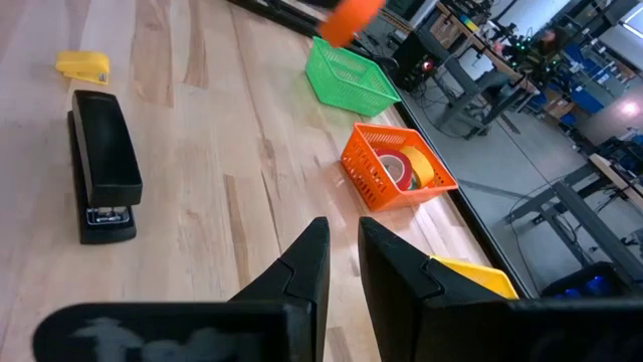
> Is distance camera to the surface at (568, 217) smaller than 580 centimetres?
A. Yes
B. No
A
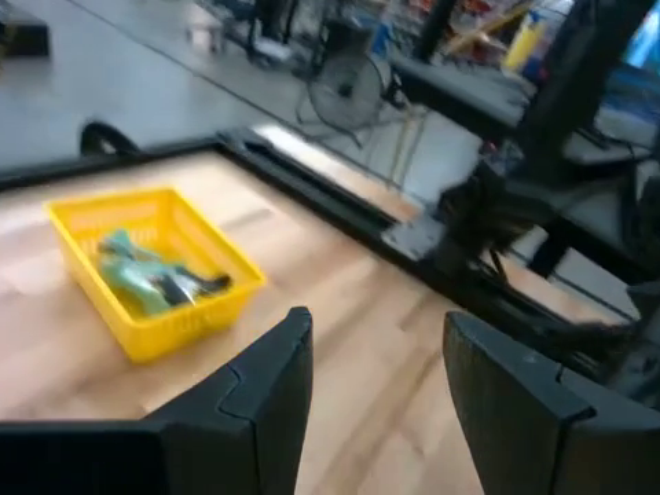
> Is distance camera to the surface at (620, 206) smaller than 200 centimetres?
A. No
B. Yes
B
